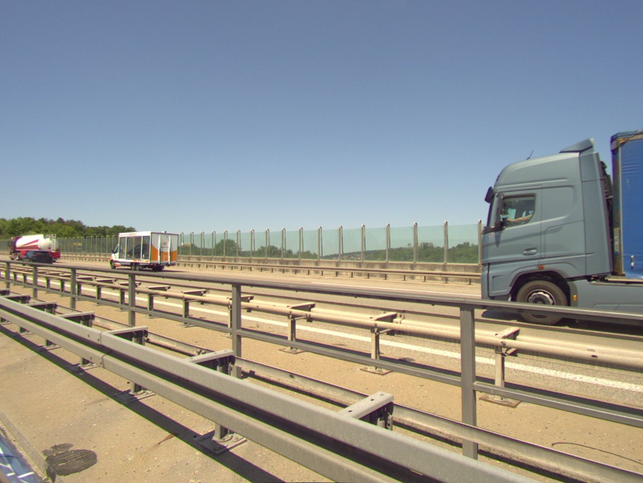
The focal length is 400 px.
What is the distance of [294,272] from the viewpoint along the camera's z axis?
31983mm

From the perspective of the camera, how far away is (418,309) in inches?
459

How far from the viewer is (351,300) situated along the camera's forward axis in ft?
44.5

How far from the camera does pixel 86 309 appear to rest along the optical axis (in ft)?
29.7

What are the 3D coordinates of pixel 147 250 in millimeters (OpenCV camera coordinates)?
(-13216, 691, 30127)

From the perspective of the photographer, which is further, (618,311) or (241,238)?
(241,238)

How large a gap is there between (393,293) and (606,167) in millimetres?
9661

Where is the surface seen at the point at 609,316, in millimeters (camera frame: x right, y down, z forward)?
(5887, 1492, 8356)

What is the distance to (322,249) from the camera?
100 feet

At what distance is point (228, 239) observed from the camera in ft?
126

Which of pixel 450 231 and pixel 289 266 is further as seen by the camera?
pixel 289 266

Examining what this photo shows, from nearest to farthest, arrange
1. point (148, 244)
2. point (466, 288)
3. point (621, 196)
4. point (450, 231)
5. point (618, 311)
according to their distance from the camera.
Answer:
point (618, 311) → point (621, 196) → point (466, 288) → point (450, 231) → point (148, 244)

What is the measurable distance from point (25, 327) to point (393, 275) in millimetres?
20786

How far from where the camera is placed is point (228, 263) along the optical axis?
37.6 meters

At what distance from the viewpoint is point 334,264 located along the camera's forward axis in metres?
29.3

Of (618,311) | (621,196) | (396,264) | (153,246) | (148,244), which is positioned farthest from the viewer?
(148,244)

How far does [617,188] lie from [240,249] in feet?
103

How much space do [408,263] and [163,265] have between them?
17.1 m

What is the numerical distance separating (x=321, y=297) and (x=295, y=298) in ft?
4.08

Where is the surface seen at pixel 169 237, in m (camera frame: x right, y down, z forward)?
(-10.95, -0.29, 28.62)

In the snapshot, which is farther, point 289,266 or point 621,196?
point 289,266

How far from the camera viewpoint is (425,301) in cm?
1401

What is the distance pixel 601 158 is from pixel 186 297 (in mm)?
8726
